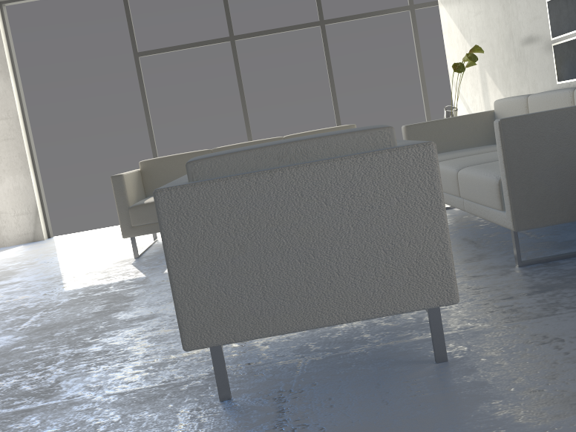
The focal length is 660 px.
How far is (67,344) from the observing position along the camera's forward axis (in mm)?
2644

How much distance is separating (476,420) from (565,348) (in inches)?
17.7

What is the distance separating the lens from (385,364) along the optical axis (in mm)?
1851

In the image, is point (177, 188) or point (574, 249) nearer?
point (177, 188)

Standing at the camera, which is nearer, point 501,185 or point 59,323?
point 501,185

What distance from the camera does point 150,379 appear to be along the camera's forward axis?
2.06 meters

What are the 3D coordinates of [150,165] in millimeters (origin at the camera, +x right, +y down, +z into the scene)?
(-1062, -393, 5063)

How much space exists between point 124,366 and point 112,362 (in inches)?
3.4

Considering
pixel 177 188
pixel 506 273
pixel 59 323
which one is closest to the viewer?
pixel 177 188

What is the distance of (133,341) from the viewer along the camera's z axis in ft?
8.24

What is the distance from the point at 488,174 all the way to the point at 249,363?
1.33 meters

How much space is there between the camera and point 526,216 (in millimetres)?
2536

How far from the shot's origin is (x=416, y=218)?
67.8 inches

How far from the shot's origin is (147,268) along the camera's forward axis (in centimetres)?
409

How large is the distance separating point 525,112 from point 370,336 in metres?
2.20

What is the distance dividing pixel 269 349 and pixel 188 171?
0.71 m

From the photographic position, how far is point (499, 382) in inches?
63.2

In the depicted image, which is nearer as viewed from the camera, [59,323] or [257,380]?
[257,380]

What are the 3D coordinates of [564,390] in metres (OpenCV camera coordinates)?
(0.63, 0.40, 1.51)

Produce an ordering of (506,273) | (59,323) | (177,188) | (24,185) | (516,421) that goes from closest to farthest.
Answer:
1. (516,421)
2. (177,188)
3. (506,273)
4. (59,323)
5. (24,185)

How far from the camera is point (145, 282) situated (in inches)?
143

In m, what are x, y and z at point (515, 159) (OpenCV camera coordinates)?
(0.87, -0.22, 2.51)

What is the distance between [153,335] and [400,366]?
1.11 metres
